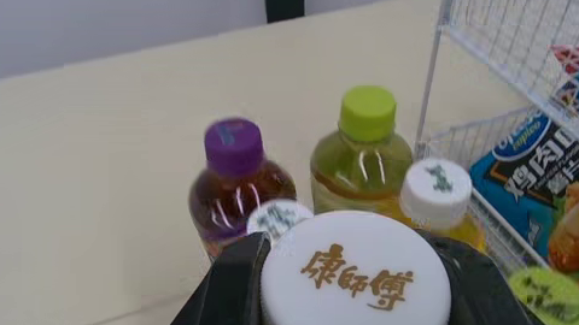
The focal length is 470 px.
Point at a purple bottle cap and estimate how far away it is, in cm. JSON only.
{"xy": [232, 139], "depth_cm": 23.5}
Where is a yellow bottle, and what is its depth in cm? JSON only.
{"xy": [356, 289], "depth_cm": 7.6}
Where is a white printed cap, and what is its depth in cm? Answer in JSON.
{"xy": [275, 217], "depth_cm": 19.6}
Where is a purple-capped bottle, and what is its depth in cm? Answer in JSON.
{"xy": [240, 179], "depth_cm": 24.1}
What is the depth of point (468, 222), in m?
0.224
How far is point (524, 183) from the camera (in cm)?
33.4
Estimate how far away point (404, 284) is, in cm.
7.6
